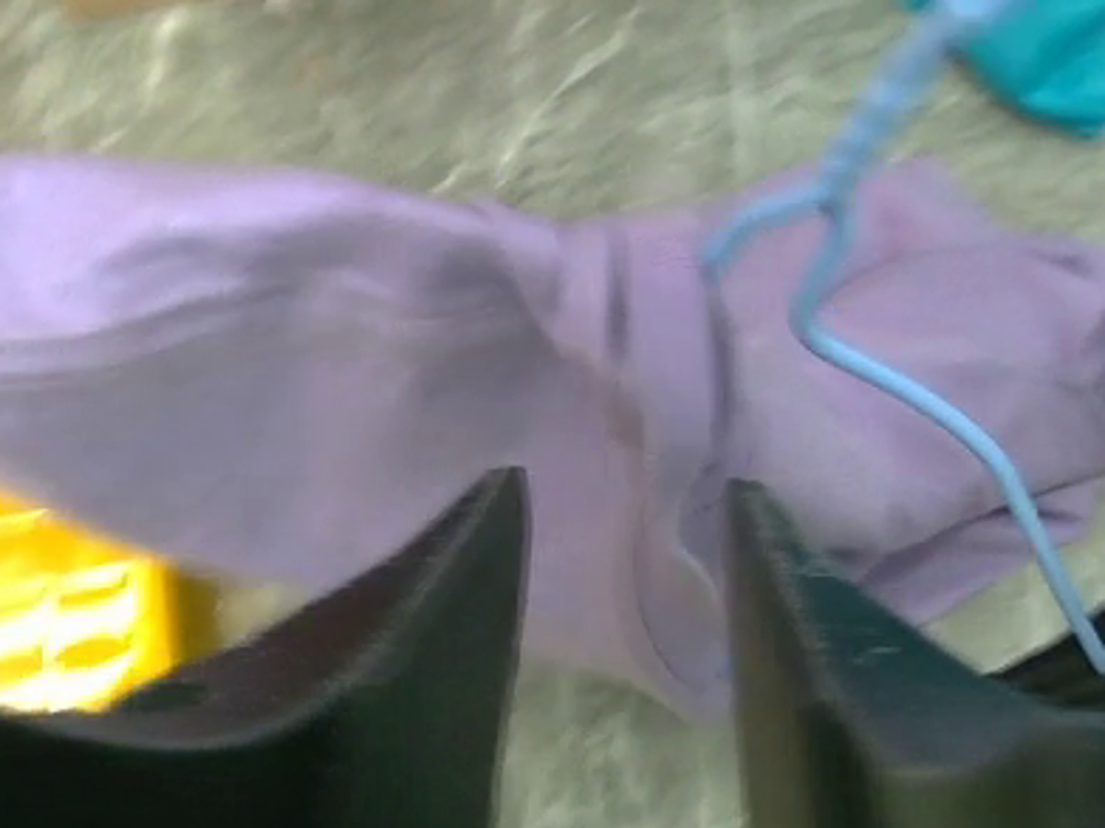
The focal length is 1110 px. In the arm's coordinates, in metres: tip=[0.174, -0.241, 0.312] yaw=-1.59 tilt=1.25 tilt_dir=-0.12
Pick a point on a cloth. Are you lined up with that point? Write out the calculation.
Cloth: at (26, 289)
Where the gripper would land if it went straight down: (442, 675)
Offset right in the picture: about -0.085 m
Offset up in the picture: about 0.030 m
Picture right, in the arm's axes = (cos(yaw), sin(yaw)) = (cos(-1.59), sin(-1.59)) = (-0.019, -1.000)
Picture up, in the arm's axes = (-sin(yaw), cos(yaw)) = (1.000, -0.019)
Move = offset right * picture right + offset up * picture up = -0.085 * (-0.019, -1.000) + 0.030 * (1.000, -0.019) = (0.032, 0.084) m
Target = tip + move = (0.174, -0.241) + (0.032, 0.084) = (0.206, -0.157) m
Length of the move = sqrt(0.032^2 + 0.084^2) = 0.090 m
Lined up (within 0.02 m)? 0.090 >= 0.02, so no
